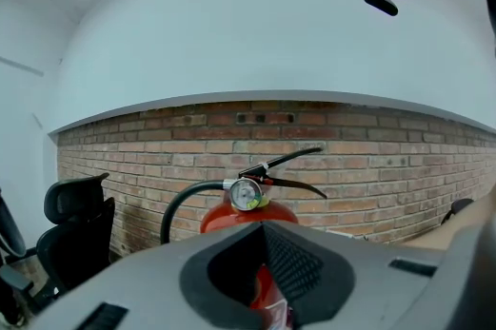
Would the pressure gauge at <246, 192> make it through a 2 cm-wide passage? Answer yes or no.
no
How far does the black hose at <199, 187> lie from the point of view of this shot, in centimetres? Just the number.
17.8
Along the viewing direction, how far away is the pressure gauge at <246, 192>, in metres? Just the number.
0.155
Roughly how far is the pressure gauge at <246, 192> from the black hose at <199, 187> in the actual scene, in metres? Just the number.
0.068
